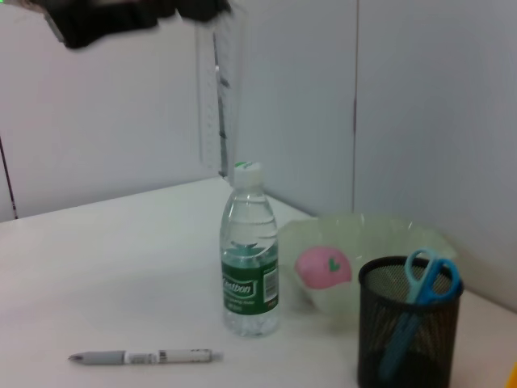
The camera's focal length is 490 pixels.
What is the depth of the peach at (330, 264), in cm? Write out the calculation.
Physical size ~ 6.2 cm
Endpoints: (298, 274), (348, 259)
Size in the image = sqrt((348 - 298)**2 + (274 - 259)**2) = 52 px
Depth = focal length * physical size / size in the image = 490 * 6.2 / 52 = 58.4 cm
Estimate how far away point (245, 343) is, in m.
0.504
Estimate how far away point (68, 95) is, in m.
0.871
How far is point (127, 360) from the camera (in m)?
0.475
